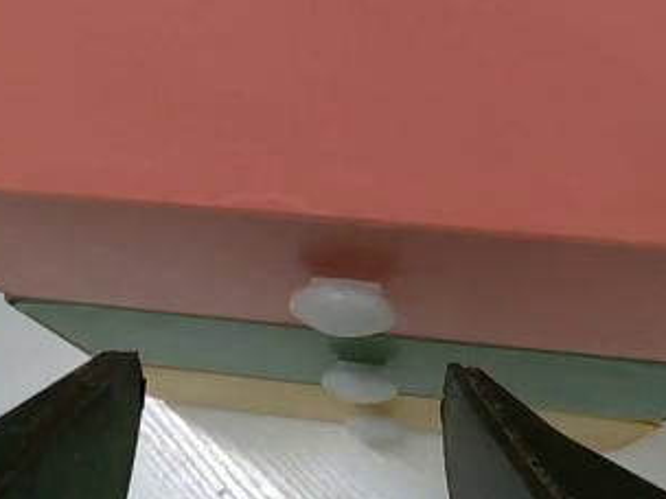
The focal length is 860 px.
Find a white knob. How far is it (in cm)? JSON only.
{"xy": [331, 305], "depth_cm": 16.9}
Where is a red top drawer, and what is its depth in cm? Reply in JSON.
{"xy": [518, 38], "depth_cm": 15.2}
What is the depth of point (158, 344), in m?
0.251
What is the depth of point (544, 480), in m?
0.091
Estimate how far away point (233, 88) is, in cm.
15.5
